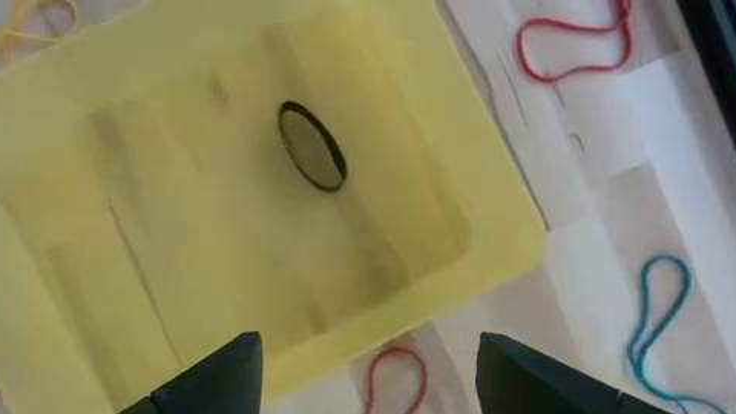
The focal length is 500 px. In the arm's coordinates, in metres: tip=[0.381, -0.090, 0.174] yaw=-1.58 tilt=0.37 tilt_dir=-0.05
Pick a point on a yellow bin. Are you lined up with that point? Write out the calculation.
Yellow bin: pixel (128, 230)
Spot straight below the gripper: (345, 311)
Error right in the image ≈ -0.123 m
Error up in the image ≈ 0.046 m
Image right, in the arm's axes = (cos(yaw), sin(yaw)) = (cos(-1.58), sin(-1.58)) = (-0.009, -1.000)
Image up, in the arm's axes = (-sin(yaw), cos(yaw)) = (1.000, -0.009)
Move = error right × image right + error up × image up = -0.123 × (-0.009, -1.000) + 0.046 × (1.000, -0.009) = (0.047, 0.123) m
Target = tip + move = (0.381, -0.090) + (0.047, 0.123) = (0.428, 0.033) m
Length of the move = √(0.047² + 0.123²) = 0.132 m
Lined up (within 0.02 m)? 0.132 ≥ 0.02, so no
